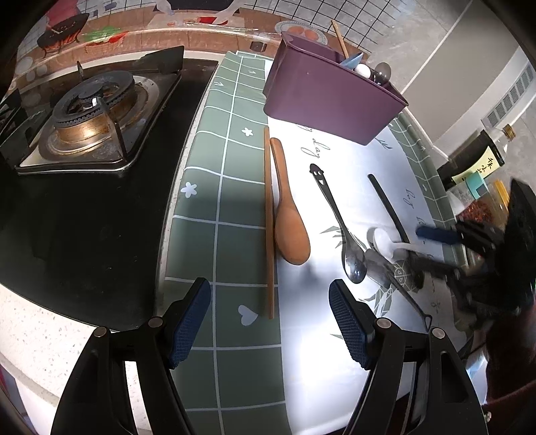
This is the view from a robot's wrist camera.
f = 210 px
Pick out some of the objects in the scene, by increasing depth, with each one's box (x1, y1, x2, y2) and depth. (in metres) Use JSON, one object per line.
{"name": "wooden spoon", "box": [270, 138, 311, 265], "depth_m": 0.159}
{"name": "blue plastic utensil", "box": [339, 53, 363, 70], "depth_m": 0.162}
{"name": "silver metal spoon", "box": [310, 164, 367, 284], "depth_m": 0.184}
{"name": "black utensil handle", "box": [389, 273, 433, 332], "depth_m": 0.186}
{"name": "purple plastic container", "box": [263, 31, 408, 145], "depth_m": 0.195}
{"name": "black utensil handle", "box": [310, 164, 348, 233], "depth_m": 0.221}
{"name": "black utensil handle", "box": [368, 174, 411, 243], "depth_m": 0.244}

